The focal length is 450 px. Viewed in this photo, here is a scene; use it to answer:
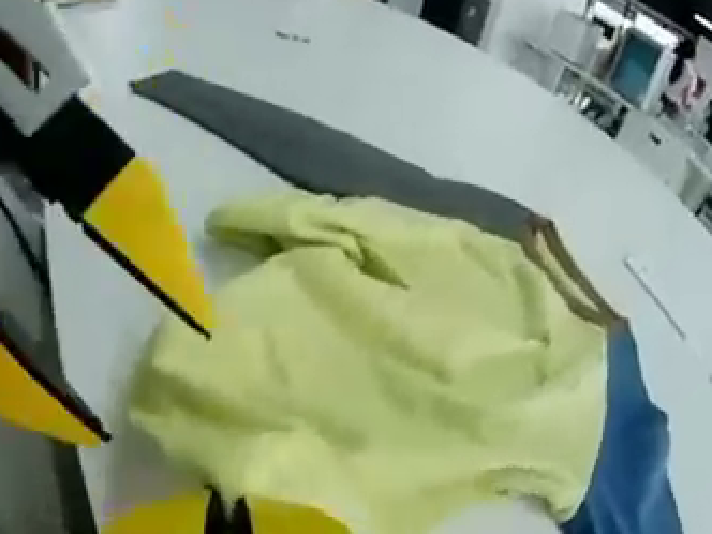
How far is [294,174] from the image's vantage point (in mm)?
389

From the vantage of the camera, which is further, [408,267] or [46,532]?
[408,267]

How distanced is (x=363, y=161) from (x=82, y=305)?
30.0cm

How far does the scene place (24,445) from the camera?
0.543 feet

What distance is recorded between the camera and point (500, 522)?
212mm

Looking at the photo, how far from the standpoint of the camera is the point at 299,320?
0.838ft

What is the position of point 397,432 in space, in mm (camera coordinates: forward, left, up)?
(229, -25, -85)

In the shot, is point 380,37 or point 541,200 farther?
point 380,37

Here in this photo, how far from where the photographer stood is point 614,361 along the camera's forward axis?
0.335m

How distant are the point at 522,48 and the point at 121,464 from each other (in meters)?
3.270

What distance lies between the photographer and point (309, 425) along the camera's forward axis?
21.2cm

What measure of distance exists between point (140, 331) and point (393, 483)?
0.159m

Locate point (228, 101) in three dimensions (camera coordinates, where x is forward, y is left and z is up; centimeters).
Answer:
(47.6, 13.5, 18.9)

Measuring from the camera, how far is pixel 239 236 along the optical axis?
29.2 cm

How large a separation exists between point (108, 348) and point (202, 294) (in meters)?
0.143

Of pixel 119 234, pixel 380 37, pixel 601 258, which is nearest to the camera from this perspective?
pixel 119 234

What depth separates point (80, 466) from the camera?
0.173 meters

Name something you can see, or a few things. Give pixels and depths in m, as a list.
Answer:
- white counter (391, 78): 0.711 m
